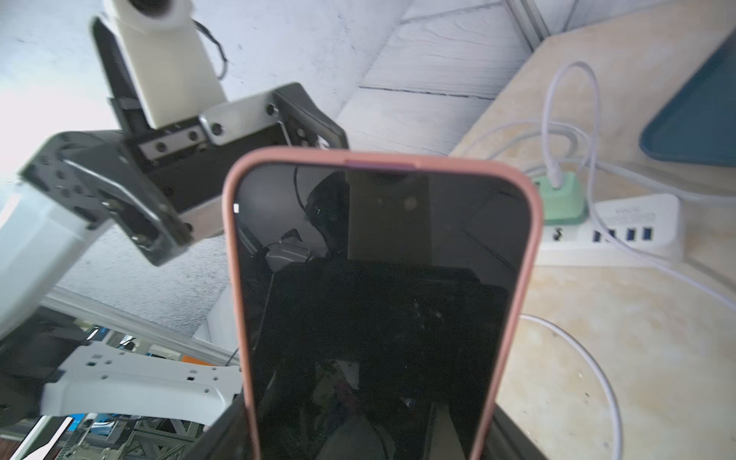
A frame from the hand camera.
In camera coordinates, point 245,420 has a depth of 7.9 centimetres.
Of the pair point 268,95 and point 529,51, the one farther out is point 529,51.
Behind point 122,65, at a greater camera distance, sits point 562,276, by 9.7 centimetres.
